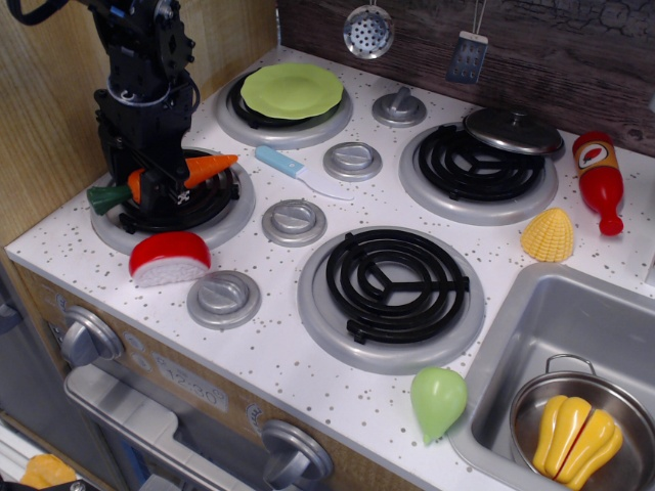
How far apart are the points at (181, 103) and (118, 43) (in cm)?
6.6
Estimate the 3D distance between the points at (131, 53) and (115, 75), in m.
0.03
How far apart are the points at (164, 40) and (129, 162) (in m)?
0.16
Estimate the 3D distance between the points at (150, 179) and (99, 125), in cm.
6.2
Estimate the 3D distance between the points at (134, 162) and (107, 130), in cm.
4.7
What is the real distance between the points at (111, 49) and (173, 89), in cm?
4.9
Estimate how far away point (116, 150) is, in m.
0.47
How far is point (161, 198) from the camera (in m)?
0.48
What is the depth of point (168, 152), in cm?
44.0
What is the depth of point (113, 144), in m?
0.47
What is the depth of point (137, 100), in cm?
40.0
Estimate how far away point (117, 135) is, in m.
0.46
